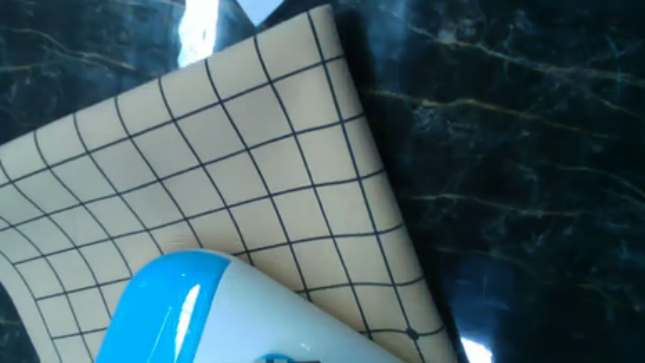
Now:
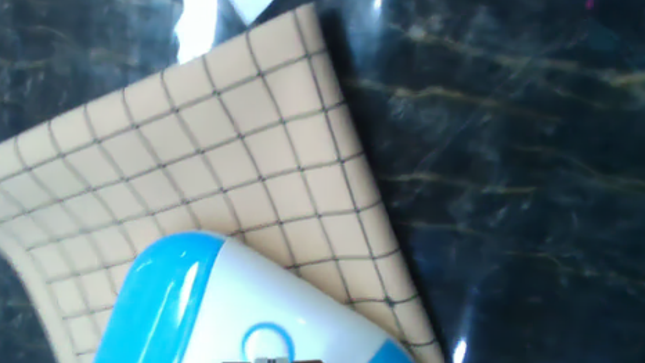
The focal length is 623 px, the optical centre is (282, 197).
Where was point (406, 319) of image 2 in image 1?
[430, 353]
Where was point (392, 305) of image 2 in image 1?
[415, 337]
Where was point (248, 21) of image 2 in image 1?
[255, 22]
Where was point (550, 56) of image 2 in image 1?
[598, 65]
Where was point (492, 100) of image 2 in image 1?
[531, 113]
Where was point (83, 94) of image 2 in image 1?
[74, 102]
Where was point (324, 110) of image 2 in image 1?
[341, 121]
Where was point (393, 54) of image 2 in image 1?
[419, 62]
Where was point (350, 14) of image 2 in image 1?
[371, 17]
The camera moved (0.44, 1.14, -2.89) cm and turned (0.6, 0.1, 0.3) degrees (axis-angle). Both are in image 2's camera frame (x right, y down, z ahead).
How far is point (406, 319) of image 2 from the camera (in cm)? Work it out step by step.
In image 1: (430, 353)
Lens distortion: small
With the camera's turn undone = (430, 353) rotated by (-0.6, -0.1, -0.3) degrees = (430, 359)
Parallax in y = 359 − 319 = 40 px
Pixels from centre = 359 − 197 = 162 px
Depth = (focal length × move down − pixels from centre × move ahead) / parallax = (623 × 1.14 − 162 × (-2.89)) / 40 = (710.22 − (-468.18)) / 40 = 1178.4 / 40 = 29.5 cm
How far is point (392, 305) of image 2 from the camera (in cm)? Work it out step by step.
In image 1: (415, 337)
Lens distortion: small
With the camera's turn undone = (415, 337) rotated by (-0.6, -0.1, -0.3) degrees = (415, 343)
Parallax in y = 343 − 305 = 38 px
Pixels from centre = 343 − 197 = 146 px
Depth = (focal length × move down − pixels from centre × move ahead) / parallax = (623 × 1.14 − 146 × (-2.89)) / 38 = (710.22 − (-421.94)) / 38 = 1132.16 / 38 = 29.8 cm
